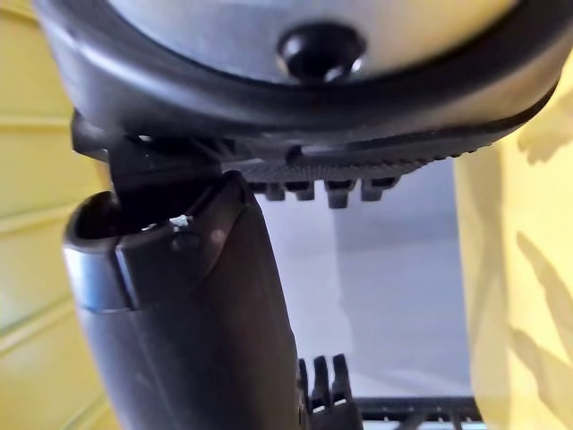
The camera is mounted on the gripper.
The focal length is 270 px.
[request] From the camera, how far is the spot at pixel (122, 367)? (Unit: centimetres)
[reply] 6.5 cm
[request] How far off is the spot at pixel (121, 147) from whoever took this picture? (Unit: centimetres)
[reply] 6.3 cm
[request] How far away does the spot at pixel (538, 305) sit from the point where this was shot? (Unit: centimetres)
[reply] 14.7 cm
